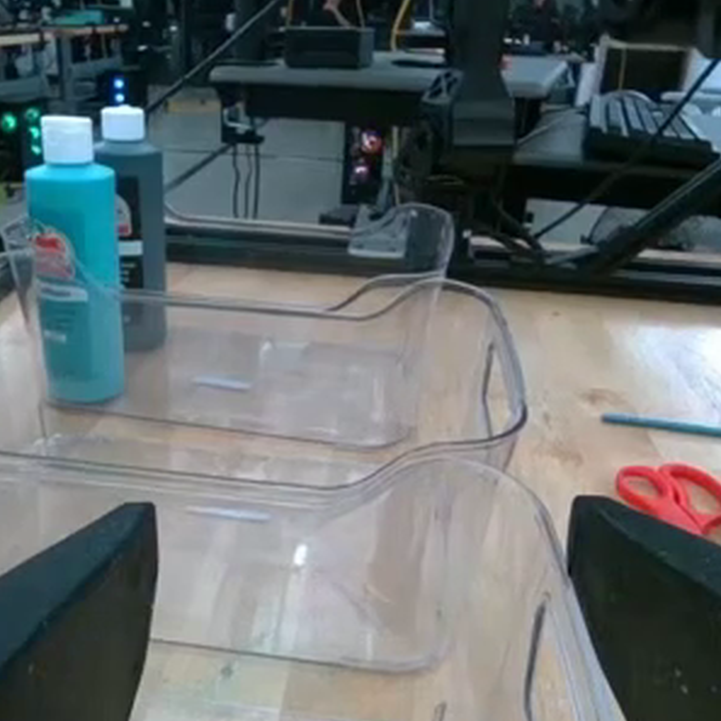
Question: How long is the light blue bottle at <71, 185>, in cm?
Answer: 16.5

Question: Planning a pinch grasp on the light blue bottle at <71, 185>: how wide is it, in cm?
Answer: 4.3

Question: Depth to the light blue bottle at <71, 185>, please. Measure in cm.
Answer: 42.2

